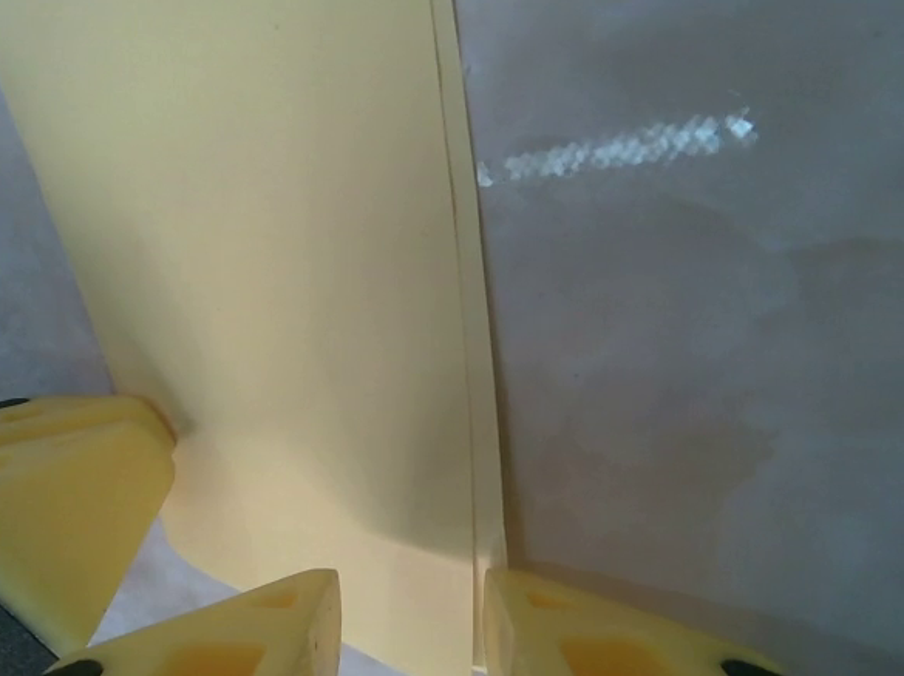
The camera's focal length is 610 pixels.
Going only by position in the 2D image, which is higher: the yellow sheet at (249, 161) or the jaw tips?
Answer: The yellow sheet at (249, 161).
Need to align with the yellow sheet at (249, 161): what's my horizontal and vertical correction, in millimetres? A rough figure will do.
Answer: 25 mm left, then 61 mm up.
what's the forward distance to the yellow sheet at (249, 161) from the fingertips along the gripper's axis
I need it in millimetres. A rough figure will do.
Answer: About 27 mm.
